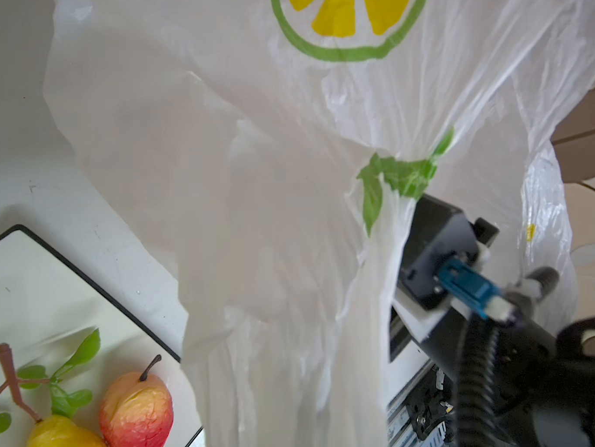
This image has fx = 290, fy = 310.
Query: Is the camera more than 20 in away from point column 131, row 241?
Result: no
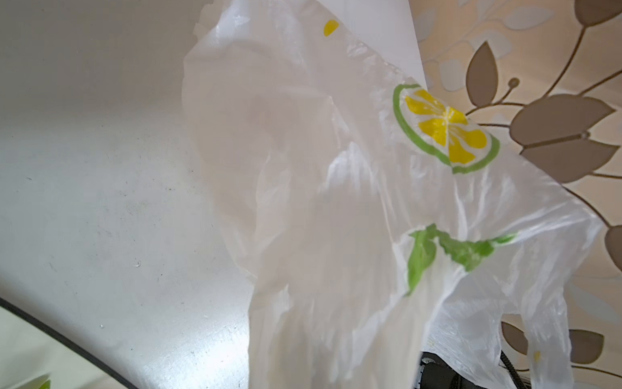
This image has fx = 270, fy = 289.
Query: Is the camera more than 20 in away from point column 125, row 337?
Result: no
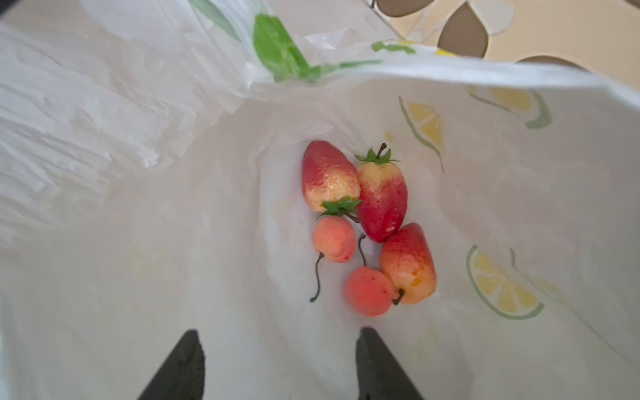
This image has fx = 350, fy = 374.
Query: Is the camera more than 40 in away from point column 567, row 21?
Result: no
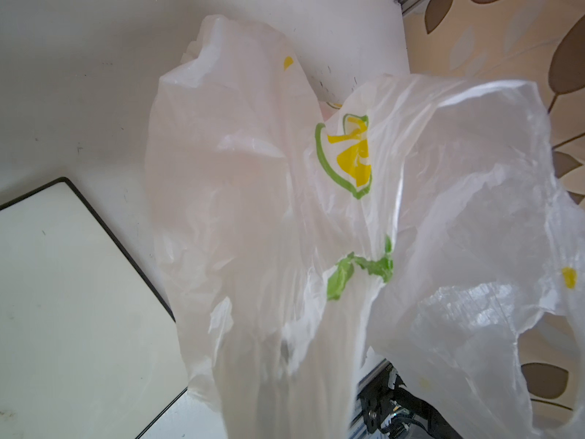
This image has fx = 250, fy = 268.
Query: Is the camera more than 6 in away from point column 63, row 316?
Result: yes
